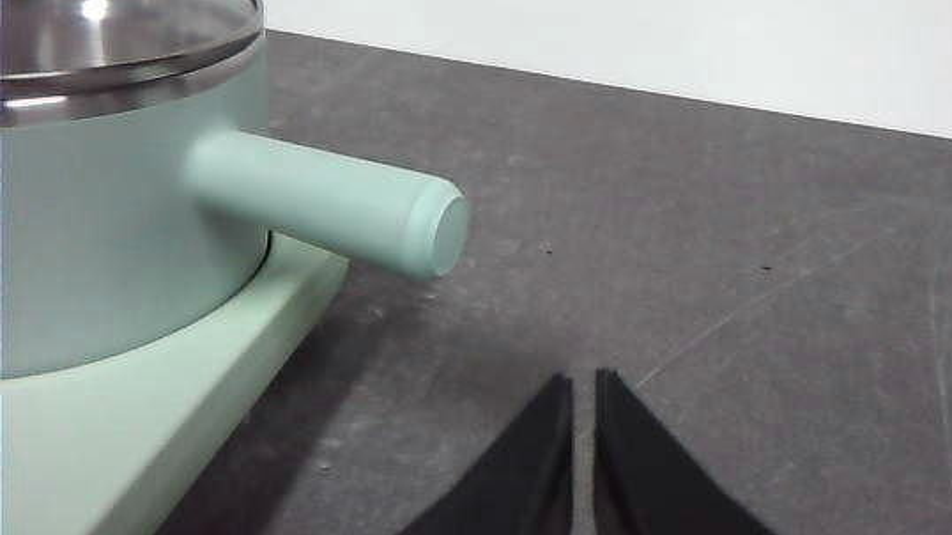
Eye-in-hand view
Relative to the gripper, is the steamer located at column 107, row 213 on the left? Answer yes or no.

yes

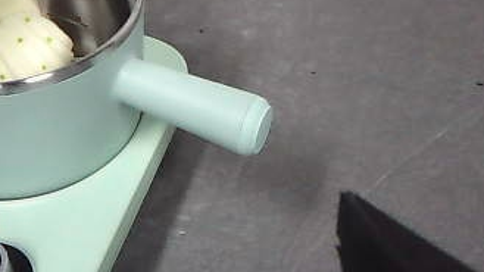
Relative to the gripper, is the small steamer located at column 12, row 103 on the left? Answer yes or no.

yes

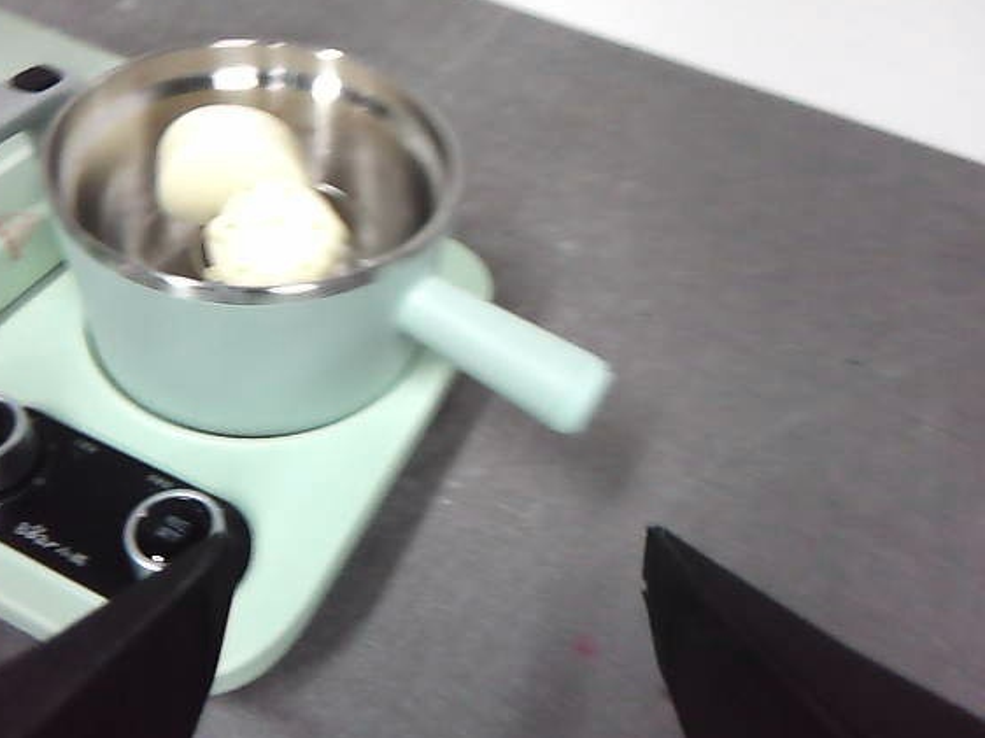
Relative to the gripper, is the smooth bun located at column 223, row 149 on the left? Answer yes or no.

yes

